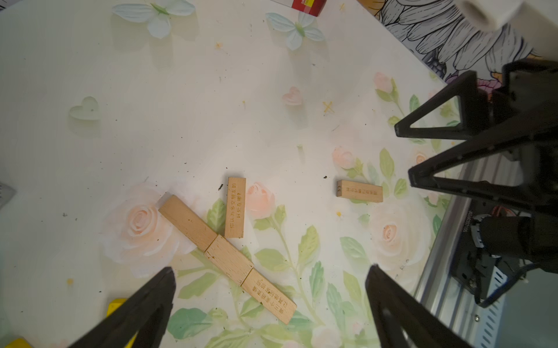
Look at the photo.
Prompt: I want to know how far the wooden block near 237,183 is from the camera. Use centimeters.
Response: 27.1

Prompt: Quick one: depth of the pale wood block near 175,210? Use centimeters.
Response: 24.5

